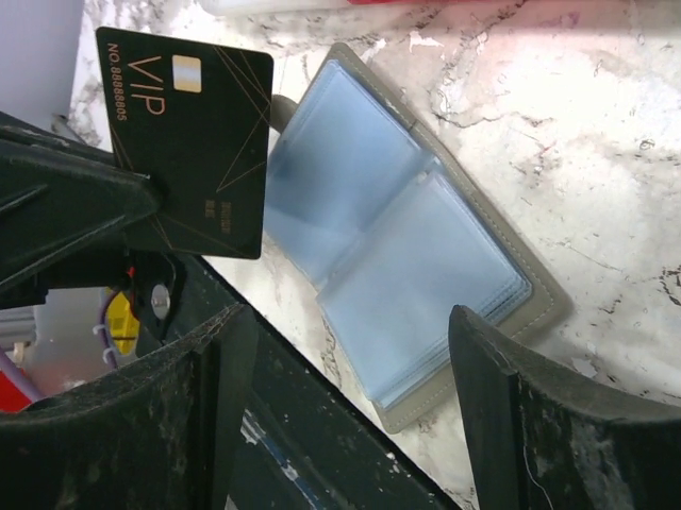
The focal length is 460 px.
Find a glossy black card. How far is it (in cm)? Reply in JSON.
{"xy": [186, 87], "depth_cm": 15.0}
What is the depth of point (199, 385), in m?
0.10
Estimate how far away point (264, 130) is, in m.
0.16
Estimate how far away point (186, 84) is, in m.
0.15
